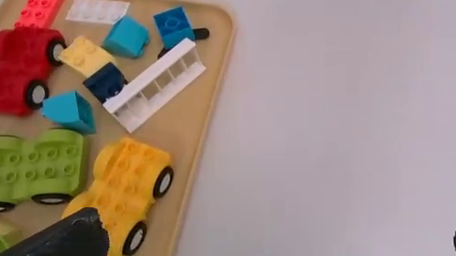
How far laterally do the gripper fingers have to travel to be aligned with the red car seen at (16, 68)?
left: 25.7 centimeters
Where is the blue brick seen at (174, 25) left-right relative to the gripper fingers, and how far?
left: 10.8 centimeters
how much left or right till im lined up with the teal brick seen at (127, 37)
left: 15.2 centimeters
Compute the lateral displacement of the yellow car seen at (131, 184) from the center of the fingertips.
left: 12.2 centimeters
Is the gripper going to be short of the blue brick seen at (174, 25) even after moving 42 centimeters in the direction it points? Write 1 for yes and 0 for no.
0
Can you see if the white rail seen at (155, 85) is left of the fingertips? Write 1 for yes and 0 for no.
1
Lateral shift needed to align the end effector with the red brick seen at (40, 7)?
left: 26.5 centimeters
From this vantage point, how far off is the white rail seen at (155, 85)?
34.0 centimeters
